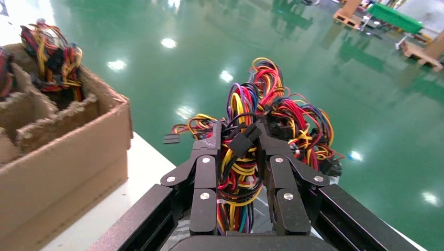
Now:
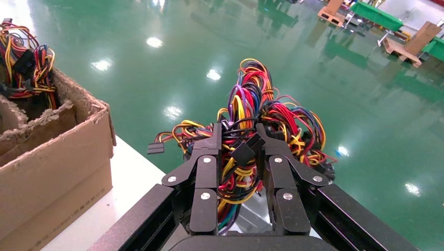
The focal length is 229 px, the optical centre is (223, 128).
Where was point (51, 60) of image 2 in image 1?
[79, 58]
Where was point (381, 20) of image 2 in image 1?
[400, 22]
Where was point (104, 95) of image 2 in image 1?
[122, 91]
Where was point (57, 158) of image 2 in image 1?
[82, 146]
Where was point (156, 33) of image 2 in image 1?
[171, 34]
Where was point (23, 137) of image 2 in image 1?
[53, 126]
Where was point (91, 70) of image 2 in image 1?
[108, 69]
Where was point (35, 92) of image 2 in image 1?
[64, 86]
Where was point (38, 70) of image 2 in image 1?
[68, 66]
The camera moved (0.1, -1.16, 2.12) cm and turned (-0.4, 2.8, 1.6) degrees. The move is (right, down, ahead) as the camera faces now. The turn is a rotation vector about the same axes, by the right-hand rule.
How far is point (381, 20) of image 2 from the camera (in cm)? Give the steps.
Same point in image 1: (400, 22)
Lens distortion: small
Without the rotation = (400, 22) rotated by (0.4, -2.8, -1.6) degrees = (380, 19)
Shift in x = 380 - 381 = -1 px, too small to triangulate
Estimated depth ≈ 449.4 cm
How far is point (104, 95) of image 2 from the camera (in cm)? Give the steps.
Same point in image 1: (122, 91)
Lens distortion: small
Without the rotation = (122, 91) rotated by (0.4, -2.8, -1.6) degrees = (107, 92)
Shift in x = 107 - 104 = 3 px, too small to triangulate
Estimated depth ≈ 164.4 cm
